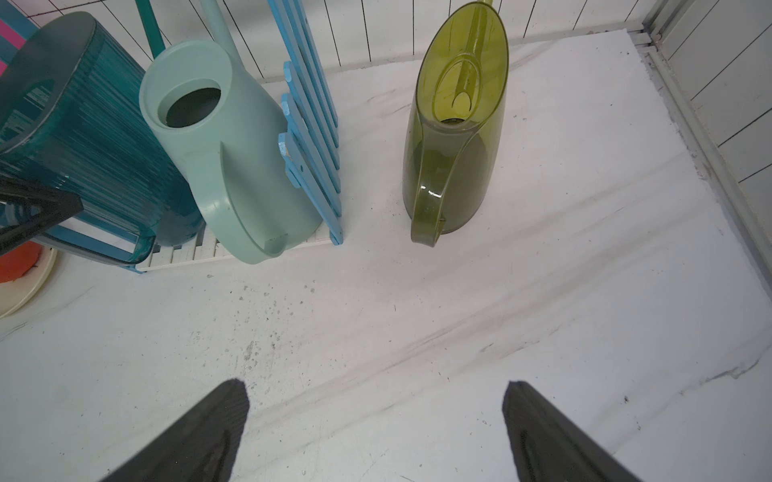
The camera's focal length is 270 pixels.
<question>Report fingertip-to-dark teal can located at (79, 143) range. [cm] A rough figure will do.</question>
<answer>34 cm</answer>
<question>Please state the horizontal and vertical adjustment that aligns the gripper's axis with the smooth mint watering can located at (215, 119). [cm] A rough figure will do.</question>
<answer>left: 12 cm and up: 7 cm</answer>
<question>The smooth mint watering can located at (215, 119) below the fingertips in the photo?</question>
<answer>no</answer>
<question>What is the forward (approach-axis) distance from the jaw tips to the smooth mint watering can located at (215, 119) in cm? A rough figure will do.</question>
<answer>16 cm</answer>
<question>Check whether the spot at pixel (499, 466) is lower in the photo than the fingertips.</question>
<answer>yes</answer>
